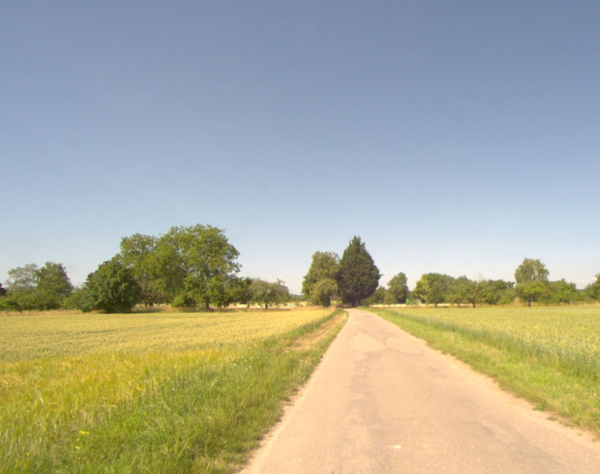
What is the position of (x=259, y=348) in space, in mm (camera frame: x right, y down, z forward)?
(-1169, 3307, 10859)

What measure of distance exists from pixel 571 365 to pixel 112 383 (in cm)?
928

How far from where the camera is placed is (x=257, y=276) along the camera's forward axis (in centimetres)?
6403

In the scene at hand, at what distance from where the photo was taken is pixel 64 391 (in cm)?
726

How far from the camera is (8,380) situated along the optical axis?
8.49 m

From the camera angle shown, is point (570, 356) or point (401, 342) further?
point (401, 342)

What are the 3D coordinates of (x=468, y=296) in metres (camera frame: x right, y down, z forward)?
(27.34, 9.26, 55.14)

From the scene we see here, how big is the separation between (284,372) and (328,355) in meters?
3.96

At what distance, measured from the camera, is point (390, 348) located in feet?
39.6

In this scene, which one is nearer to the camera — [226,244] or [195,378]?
[195,378]

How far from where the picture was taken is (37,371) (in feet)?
33.3

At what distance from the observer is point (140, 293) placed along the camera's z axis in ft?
194

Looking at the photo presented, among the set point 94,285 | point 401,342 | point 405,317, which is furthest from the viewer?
point 94,285

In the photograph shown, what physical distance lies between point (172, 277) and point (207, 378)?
199ft

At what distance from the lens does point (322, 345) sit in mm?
13299

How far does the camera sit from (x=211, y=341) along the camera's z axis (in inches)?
569

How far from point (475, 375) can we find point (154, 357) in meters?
8.94

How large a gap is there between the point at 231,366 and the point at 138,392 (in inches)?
101

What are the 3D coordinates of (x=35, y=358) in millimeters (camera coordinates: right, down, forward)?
(-8636, 4154, 13440)

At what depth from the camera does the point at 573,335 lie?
9183mm

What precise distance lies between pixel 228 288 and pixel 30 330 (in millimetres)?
41610

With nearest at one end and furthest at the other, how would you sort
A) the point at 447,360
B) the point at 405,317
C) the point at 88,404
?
the point at 88,404
the point at 447,360
the point at 405,317

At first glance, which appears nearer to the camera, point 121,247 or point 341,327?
point 341,327
